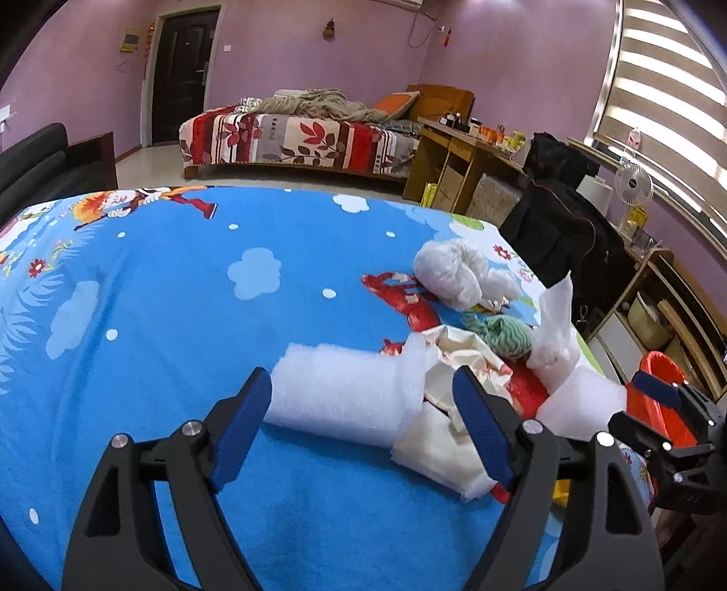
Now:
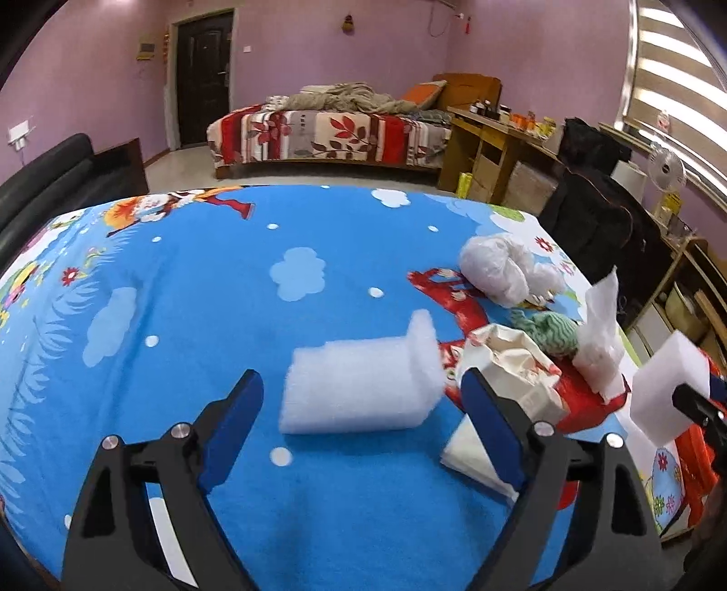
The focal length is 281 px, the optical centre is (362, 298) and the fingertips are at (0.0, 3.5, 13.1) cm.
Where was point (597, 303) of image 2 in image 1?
[551, 307]
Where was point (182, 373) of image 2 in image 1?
[141, 368]
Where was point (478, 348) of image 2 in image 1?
[428, 348]
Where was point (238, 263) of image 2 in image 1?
[198, 261]
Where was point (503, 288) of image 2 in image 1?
[456, 292]
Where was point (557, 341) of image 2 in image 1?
[509, 343]
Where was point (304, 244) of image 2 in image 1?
[262, 245]
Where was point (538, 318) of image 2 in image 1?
[490, 322]
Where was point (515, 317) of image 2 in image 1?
[468, 320]
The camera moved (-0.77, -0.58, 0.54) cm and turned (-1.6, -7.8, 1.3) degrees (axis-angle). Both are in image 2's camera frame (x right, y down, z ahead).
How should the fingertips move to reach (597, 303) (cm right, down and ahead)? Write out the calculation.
In image 1: (551, 307)
Lens distortion: too large to triangulate
Estimated depth ~ 17.1 cm
Right of the camera ~ 19.4 cm
Down from the camera ~ 0.4 cm
From the fingertips = (right, down, depth) - fingertips = (19.4, 0.4, 17.1) - (0.0, 3.5, 13.1) = (19.4, -3.1, 4.0) cm
Between the fingers? no
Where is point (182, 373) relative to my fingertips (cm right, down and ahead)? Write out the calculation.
In image 1: (141, 368)
Lens distortion: too large to triangulate
Estimated depth ~ 17.2 cm
Right of the camera ~ -13.4 cm
Down from the camera ~ 5.5 cm
From the fingertips = (right, down, depth) - fingertips = (-13.4, 5.5, 17.2) - (0.0, 3.5, 13.1) = (-13.4, 2.0, 4.1) cm
Between the fingers? no
